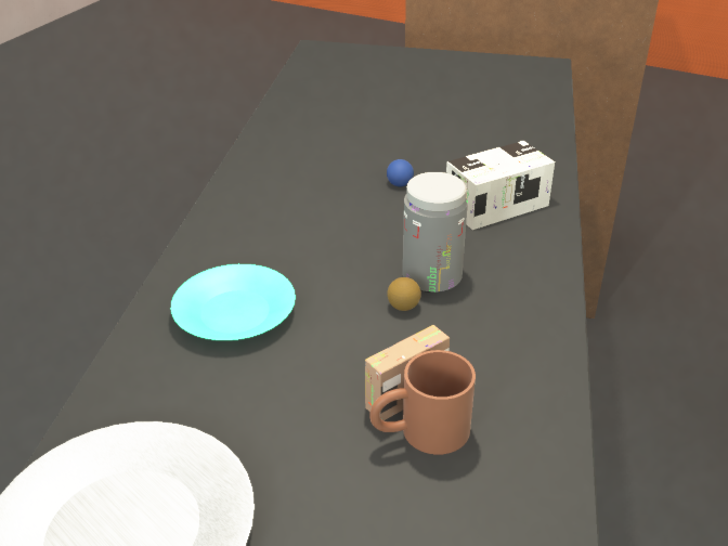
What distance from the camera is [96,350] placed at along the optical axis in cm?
232.7

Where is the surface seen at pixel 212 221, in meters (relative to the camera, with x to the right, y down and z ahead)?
(-0.206, -0.070, 1.149)

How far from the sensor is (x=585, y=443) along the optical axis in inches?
32.22

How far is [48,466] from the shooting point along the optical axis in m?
0.788

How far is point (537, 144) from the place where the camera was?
1.324m

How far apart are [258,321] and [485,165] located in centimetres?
38.4

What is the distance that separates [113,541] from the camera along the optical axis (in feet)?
2.408

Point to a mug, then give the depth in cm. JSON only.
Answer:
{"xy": [430, 414], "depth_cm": 78.0}

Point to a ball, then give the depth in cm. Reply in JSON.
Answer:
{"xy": [403, 294], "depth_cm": 96.3}

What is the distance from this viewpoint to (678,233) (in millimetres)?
2766

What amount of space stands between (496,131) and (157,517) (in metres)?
0.858

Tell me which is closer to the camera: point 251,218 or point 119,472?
point 119,472

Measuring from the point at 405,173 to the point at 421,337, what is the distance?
1.333 feet

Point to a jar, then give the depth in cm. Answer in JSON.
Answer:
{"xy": [434, 231], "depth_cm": 95.6}

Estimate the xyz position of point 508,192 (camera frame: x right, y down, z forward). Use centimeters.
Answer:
(19.6, -11.0, 112.0)

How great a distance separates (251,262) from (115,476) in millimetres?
357

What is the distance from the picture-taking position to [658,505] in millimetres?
1874

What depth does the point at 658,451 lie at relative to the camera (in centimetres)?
200.3

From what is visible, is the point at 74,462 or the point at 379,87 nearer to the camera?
the point at 74,462

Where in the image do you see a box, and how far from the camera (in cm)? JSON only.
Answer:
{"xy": [504, 182], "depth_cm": 110.6}

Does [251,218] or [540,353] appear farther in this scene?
[251,218]
